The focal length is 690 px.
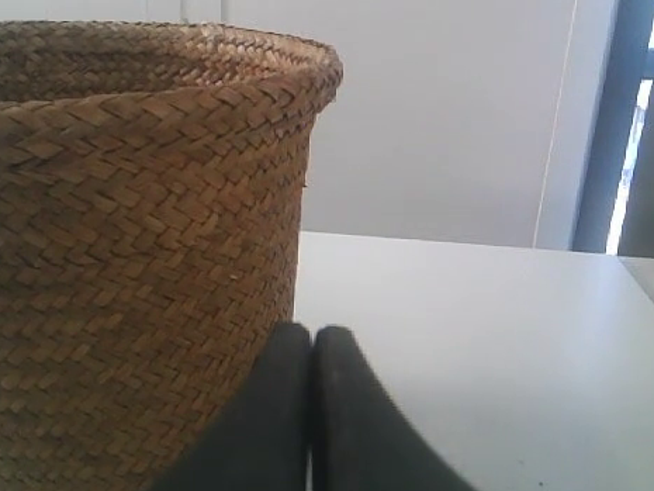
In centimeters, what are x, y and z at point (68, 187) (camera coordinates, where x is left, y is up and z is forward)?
(8.7, 1.9, 23.1)

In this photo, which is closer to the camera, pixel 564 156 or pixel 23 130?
pixel 23 130

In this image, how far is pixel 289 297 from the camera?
34.2 centimetres

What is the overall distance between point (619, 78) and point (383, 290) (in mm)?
422

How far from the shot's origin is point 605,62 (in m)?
0.815

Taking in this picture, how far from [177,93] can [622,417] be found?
375 millimetres

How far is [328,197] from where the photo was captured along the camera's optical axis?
36.55 inches

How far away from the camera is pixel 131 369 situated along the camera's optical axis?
27.5cm

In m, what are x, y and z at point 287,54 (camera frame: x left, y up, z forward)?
(0.021, 0.103, 0.367)

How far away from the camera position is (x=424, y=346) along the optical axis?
548 millimetres

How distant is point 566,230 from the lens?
0.908 meters

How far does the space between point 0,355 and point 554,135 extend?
2.429ft

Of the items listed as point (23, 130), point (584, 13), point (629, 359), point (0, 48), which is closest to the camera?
point (23, 130)

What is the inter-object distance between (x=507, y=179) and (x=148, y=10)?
50.2 cm

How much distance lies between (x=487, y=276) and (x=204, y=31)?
37.6 centimetres

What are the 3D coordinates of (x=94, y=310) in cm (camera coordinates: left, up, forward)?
(8.6, -2.4, 25.9)

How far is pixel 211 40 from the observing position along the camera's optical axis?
1.343ft

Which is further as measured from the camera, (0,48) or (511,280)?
(511,280)

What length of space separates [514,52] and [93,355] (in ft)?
2.276

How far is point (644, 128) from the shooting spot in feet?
2.743

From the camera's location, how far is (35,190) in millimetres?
229

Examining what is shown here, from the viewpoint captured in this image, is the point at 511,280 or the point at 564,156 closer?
the point at 511,280

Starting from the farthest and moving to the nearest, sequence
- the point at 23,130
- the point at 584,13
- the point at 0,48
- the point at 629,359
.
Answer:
the point at 584,13
the point at 629,359
the point at 0,48
the point at 23,130
